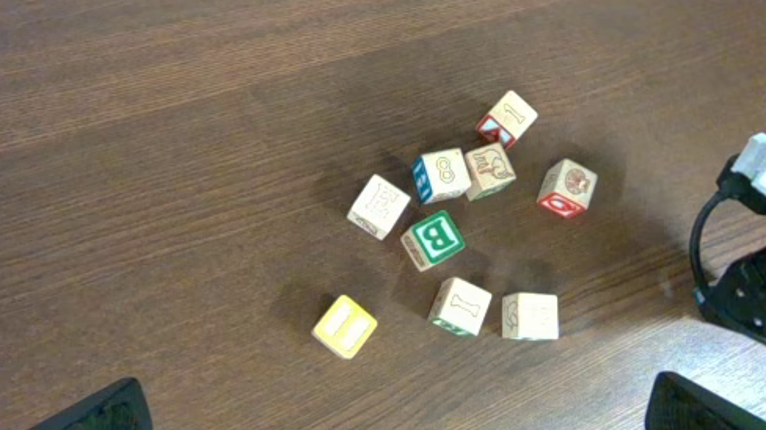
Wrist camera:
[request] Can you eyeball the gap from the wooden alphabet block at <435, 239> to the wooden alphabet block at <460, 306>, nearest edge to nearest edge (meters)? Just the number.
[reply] 0.012
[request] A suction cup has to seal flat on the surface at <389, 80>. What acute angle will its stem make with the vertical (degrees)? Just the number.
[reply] 0
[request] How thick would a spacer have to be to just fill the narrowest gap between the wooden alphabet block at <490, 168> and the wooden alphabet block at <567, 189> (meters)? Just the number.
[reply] 0.033
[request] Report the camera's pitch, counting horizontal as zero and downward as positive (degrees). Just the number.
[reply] 71
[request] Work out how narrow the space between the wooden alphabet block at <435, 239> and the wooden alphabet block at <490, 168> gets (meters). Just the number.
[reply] 0.033
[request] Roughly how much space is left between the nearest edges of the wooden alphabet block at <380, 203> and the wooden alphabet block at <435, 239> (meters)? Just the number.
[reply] 0.011
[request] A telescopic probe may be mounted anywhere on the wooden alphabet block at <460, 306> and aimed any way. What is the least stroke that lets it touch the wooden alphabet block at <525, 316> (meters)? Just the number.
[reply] 0.018
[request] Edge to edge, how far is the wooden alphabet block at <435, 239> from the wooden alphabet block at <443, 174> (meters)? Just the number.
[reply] 0.012
